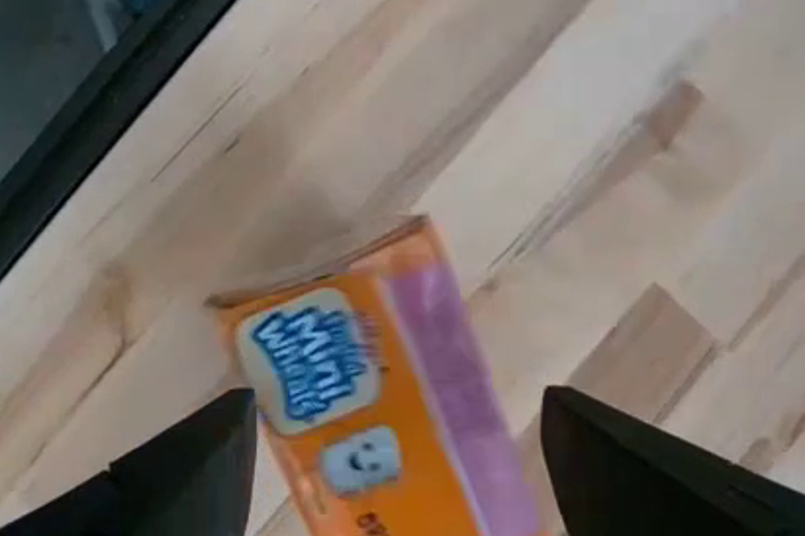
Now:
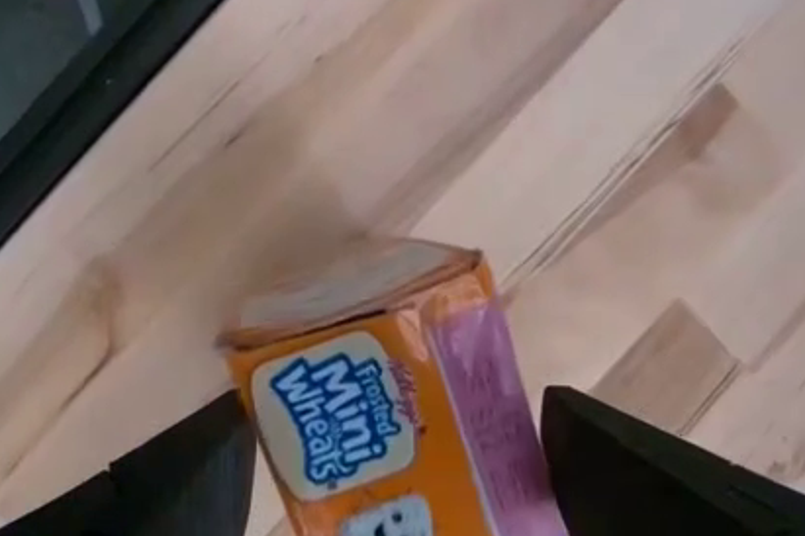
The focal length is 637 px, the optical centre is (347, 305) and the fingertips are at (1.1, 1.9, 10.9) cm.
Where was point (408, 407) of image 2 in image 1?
[371, 350]
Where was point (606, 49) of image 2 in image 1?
[573, 51]
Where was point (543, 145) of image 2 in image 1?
[516, 143]
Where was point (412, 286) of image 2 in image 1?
[370, 247]
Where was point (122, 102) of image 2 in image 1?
[129, 117]
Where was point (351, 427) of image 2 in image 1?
[323, 369]
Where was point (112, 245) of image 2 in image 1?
[122, 249]
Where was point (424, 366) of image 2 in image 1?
[383, 314]
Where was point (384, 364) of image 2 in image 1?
[349, 314]
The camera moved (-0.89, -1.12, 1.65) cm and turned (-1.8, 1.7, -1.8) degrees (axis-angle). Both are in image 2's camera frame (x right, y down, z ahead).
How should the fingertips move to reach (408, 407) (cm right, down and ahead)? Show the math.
In image 1: (371, 350)
Lens distortion: small
Corrected for the turn = (371, 350) rotated by (1.8, -1.7, 1.8) degrees = (351, 330)
Shift in y = 330 - 407 = -77 px
Pixels from centre = 330 - 305 = 25 px
Depth = (focal length · move down - pixels from centre · move ahead) / shift = (637 · (-1.12) - 25 · 1.65) / (-77) = (-713.44 - 41.25) / (-77) = -754.69 / (-77) = 9.8 cm
Right of the camera = (x - centre x) · depth / focal length = (408 - 347) · 9.8 / 637 = 0.9 cm
Down from the camera = (y - centre y) · depth / focal length = (407 - 305) · 9.8 / 637 = 1.6 cm
Offset = (right, down, depth) - fingertips = (0.9, 1.6, 9.8) - (1.1, 1.9, 10.9) = (-0.2, -0.3, -1.1) cm
Would closing now pinch that exact spot? yes
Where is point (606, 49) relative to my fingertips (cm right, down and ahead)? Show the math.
In image 1: (573, 51)
Lens distortion: small
Corrected for the turn = (573, 51) rotated by (1.8, -1.7, 1.8) degrees = (563, 37)
Shift in x = 563 - 606 = -43 px
Pixels from centre = 563 - 347 = 216 px
Depth = (focal length · move right - pixels from centre · move ahead) / shift = (637 · (-0.89) - 216 · 1.65) / (-43) = (-566.93 - 356.4) / (-43) = -923.33 / (-43) = 21.5 cm
Right of the camera = (x - centre x) · depth / focal length = (606 - 347) · 21.5 / 637 = 8.7 cm
Down from the camera = (y - centre y) · depth / focal length = (49 - 305) · 21.5 / 637 = -8.6 cm
Offset = (right, down, depth) - fingertips = (8.7, -8.6, 21.5) - (1.1, 1.9, 10.9) = (7.6, -10.5, 10.6) cm
Would closing now pinch that exact spot? no
